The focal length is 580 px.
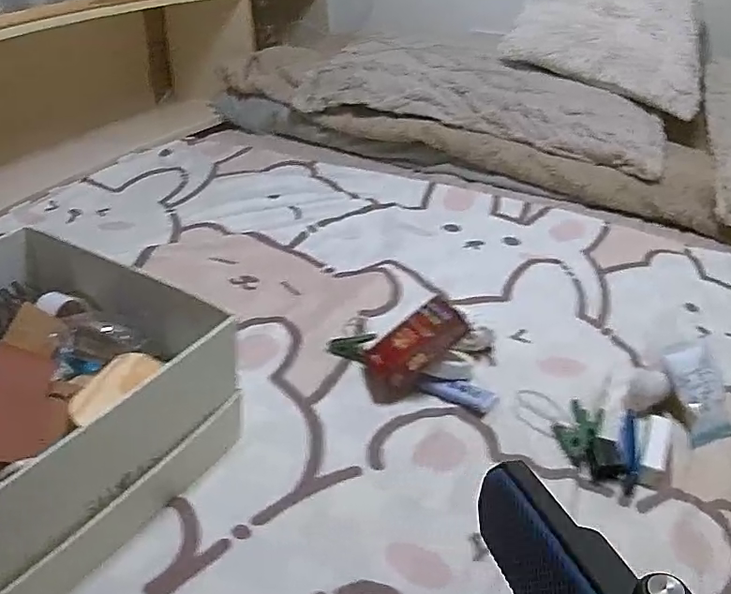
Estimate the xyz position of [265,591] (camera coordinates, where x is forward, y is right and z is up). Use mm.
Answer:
(319, -54, -180)

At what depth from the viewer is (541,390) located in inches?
19.53

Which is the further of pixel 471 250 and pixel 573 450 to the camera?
pixel 471 250

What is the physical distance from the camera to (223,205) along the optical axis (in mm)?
811

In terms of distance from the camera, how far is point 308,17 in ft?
4.601

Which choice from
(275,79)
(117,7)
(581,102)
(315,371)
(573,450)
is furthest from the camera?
(275,79)

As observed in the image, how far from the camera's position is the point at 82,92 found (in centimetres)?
106.1

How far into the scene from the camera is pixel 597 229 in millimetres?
773

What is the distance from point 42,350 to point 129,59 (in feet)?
3.276

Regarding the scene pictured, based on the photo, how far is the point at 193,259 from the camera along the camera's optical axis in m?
0.681

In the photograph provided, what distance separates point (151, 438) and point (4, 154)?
0.878 m

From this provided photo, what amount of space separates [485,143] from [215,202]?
0.449 metres

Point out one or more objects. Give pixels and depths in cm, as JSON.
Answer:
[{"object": "wooden shelf", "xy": [44, 19], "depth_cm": 68.6}, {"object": "red packet", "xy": [418, 346], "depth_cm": 48.6}, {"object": "white box", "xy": [140, 452], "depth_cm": 33.2}, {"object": "white tube", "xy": [697, 391], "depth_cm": 45.3}]

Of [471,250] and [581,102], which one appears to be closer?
[471,250]

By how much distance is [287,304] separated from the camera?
619 mm

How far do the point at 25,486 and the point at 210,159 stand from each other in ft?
2.560

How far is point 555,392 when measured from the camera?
1.614 feet

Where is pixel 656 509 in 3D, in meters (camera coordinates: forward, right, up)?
(0.379, 0.228, -0.154)
